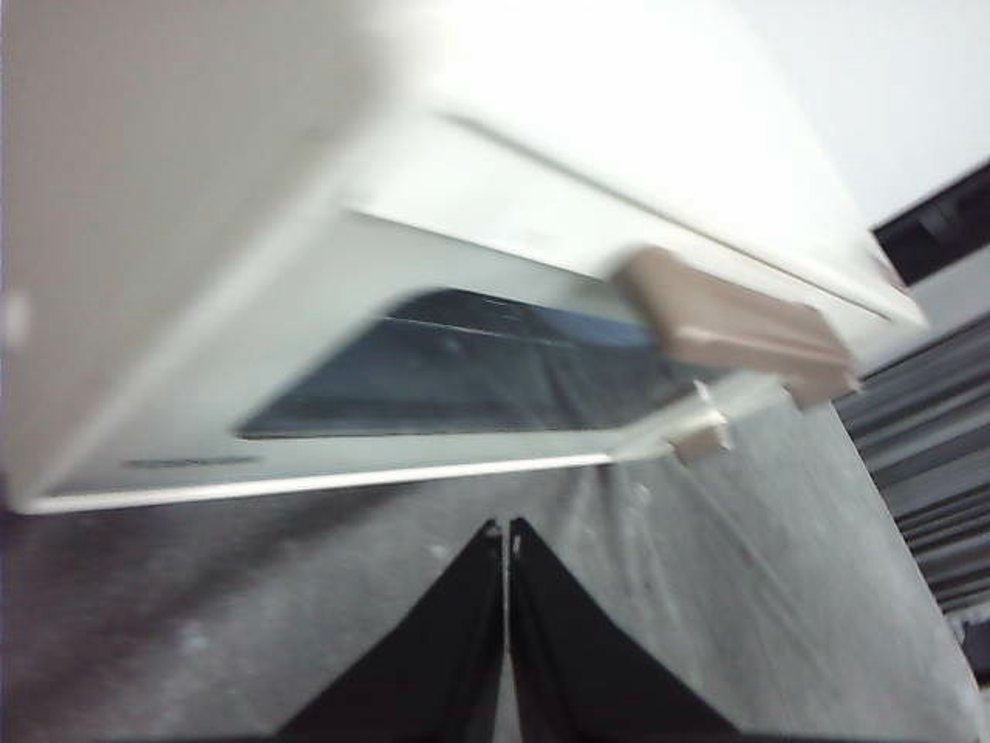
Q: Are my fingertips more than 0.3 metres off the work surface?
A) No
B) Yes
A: A) No
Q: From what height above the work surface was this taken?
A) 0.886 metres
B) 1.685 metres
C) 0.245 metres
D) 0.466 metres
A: C) 0.245 metres
